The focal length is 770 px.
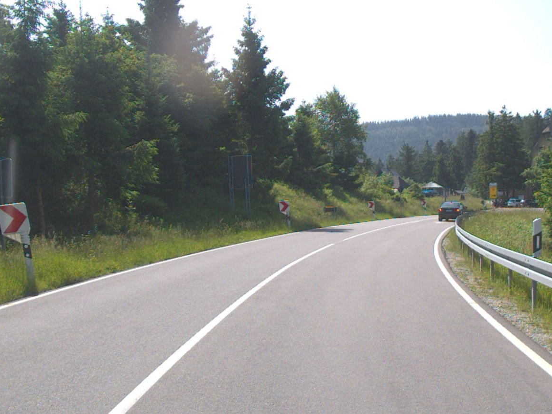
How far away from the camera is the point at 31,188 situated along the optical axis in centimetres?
2616

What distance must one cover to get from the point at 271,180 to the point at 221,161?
4385mm

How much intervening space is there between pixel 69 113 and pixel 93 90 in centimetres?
130

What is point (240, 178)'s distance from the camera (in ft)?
133

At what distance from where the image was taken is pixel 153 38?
45.7 meters

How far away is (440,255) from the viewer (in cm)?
2248

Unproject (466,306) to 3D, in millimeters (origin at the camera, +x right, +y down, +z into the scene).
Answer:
(2895, 1444, 11603)

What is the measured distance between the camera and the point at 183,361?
739 cm

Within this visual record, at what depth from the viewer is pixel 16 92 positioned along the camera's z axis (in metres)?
26.4

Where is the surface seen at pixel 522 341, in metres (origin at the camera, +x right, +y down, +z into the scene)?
(2.80, 1.46, 8.64)

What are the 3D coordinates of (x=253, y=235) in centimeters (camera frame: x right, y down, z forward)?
(-97, 117, 3319)

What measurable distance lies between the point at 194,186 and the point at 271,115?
7.11m

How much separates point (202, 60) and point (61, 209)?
16.2m

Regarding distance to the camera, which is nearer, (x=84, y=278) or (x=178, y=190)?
(x=84, y=278)

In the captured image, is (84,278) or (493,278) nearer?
(493,278)

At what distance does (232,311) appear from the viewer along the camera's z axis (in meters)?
10.7

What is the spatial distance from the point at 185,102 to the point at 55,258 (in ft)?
84.0

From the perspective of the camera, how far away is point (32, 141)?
85.5 feet

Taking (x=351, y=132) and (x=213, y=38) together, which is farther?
(x=351, y=132)

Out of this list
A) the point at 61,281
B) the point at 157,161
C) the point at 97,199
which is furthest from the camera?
the point at 157,161

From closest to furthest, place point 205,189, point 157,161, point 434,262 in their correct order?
point 434,262 → point 157,161 → point 205,189

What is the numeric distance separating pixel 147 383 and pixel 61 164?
68.6ft

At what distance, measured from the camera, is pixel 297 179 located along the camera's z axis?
6134cm
